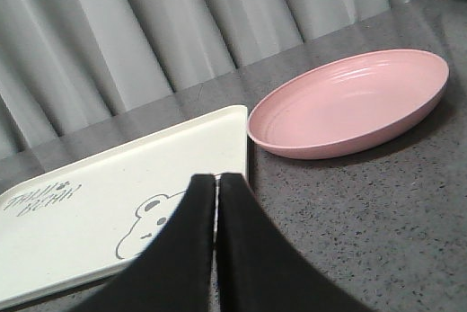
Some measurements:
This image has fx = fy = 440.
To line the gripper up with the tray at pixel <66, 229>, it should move 156 millimeters to the left and 231 millimeters down.
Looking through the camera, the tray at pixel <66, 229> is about 472 millimeters away.
